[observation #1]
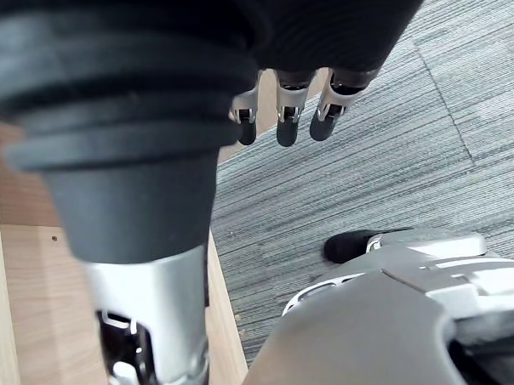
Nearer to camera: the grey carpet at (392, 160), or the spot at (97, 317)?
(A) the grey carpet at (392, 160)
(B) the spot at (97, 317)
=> B
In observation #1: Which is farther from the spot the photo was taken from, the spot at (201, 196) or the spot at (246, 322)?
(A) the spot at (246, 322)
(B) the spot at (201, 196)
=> A
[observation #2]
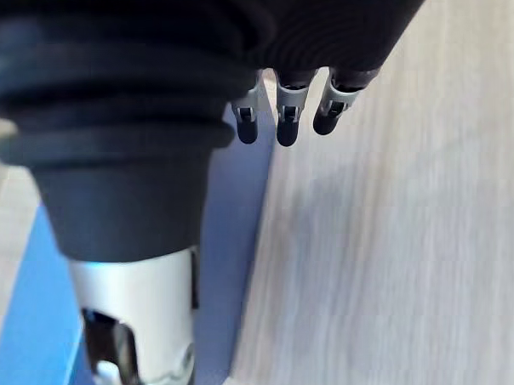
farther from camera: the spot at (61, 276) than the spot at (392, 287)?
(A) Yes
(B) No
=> B
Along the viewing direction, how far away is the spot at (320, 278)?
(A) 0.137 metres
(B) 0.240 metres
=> B
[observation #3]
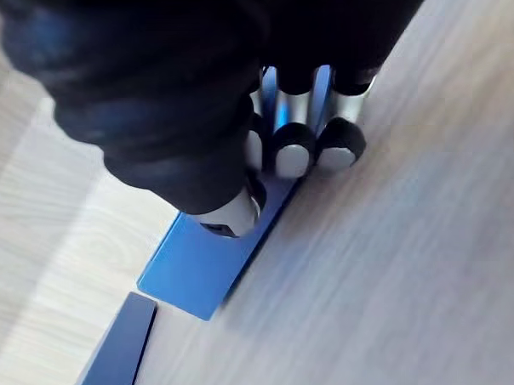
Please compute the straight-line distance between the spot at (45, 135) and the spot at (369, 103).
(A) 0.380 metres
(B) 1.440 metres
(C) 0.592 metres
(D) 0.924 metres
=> A
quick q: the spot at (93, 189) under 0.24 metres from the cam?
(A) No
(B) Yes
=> A
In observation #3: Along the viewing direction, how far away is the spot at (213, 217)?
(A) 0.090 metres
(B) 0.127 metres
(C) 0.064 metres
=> A
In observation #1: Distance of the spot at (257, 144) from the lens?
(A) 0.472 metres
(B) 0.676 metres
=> B
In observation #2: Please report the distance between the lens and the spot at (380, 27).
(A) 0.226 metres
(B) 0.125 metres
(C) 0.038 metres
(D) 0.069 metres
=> D
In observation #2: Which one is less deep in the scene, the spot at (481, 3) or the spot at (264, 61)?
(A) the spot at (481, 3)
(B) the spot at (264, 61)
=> B
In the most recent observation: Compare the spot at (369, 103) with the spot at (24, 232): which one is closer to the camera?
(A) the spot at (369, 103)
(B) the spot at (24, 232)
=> A
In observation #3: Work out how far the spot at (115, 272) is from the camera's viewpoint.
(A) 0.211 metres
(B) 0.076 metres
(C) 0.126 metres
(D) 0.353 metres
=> D
